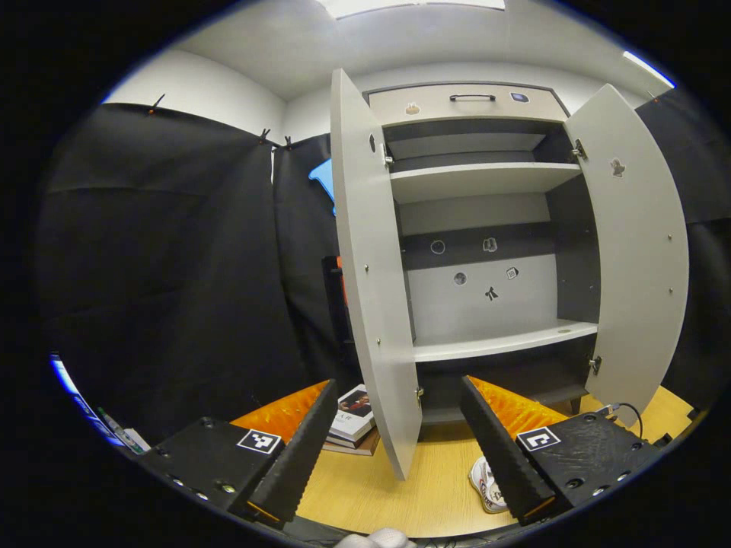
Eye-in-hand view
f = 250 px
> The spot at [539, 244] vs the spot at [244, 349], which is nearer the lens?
the spot at [539, 244]
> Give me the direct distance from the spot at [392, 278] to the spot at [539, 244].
roughly 56.3 centimetres
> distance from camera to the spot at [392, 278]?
roughly 38.5 centimetres
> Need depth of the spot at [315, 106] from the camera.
roughly 145.7 centimetres
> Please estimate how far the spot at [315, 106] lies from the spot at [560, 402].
roughly 233.5 centimetres
